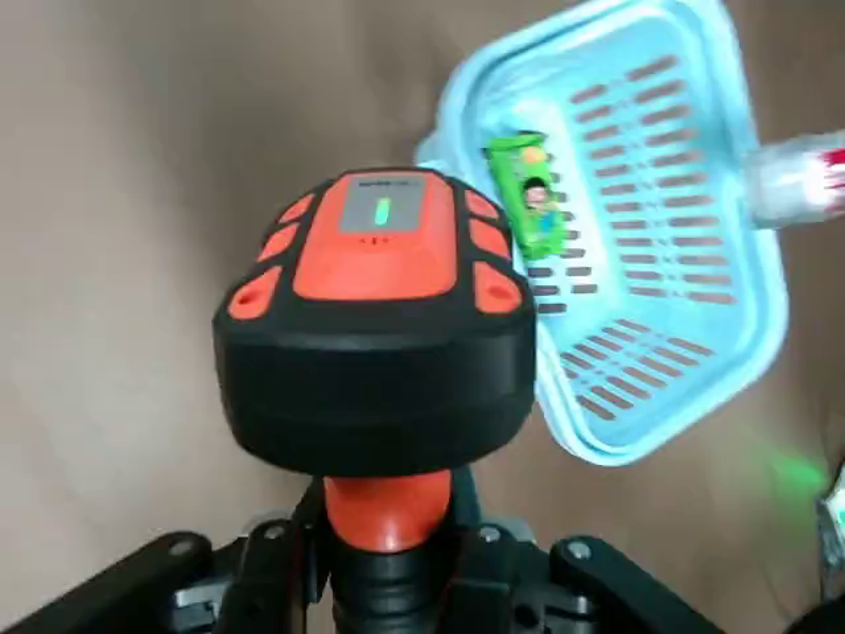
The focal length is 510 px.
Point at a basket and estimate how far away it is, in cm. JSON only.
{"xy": [662, 303], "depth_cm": 53.5}
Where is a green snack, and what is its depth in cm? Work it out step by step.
Position in the image: (518, 159)
Endpoints: (512, 136), (542, 258)
Apparent span = √((542 − 512)² + (258 − 136)²) = 126 px
Physical span ≈ 12.0 cm
Distance = focal length × physical span ÷ apparent span = 510 × 12.0 ÷ 126 = 48.6 cm
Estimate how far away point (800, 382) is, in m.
0.719
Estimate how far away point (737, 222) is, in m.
0.418
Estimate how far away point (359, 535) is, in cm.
11.7
